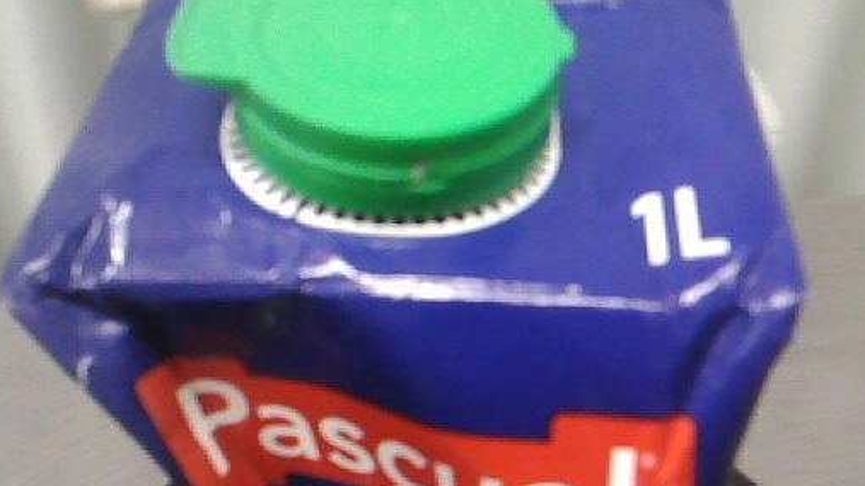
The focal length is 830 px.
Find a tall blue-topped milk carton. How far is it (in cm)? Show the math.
Pixel: (413, 370)
Opposite edges: (48, 351), (780, 351)
Apparent size = 780 − 48 = 732 px
Real size ≈ 5.7 cm
Depth = focal length × real size ÷ apparent size = 830 × 5.7 ÷ 732 = 6.5 cm
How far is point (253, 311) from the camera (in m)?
0.06
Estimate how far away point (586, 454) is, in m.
0.07
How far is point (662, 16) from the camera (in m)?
0.08
